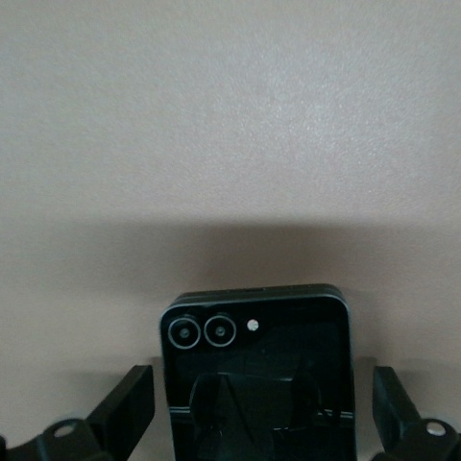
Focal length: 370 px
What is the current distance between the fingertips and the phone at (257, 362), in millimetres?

approximately 40mm

